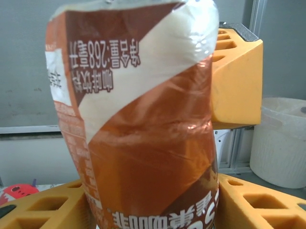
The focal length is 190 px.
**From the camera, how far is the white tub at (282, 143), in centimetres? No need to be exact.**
66 cm

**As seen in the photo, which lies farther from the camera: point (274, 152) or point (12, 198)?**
point (274, 152)

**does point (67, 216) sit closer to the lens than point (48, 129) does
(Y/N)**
Y

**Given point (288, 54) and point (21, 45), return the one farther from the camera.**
point (288, 54)

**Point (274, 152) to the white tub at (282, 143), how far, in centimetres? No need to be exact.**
4 cm

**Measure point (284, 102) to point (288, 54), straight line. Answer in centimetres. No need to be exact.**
20 cm

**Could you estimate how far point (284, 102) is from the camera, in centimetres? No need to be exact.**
79 cm

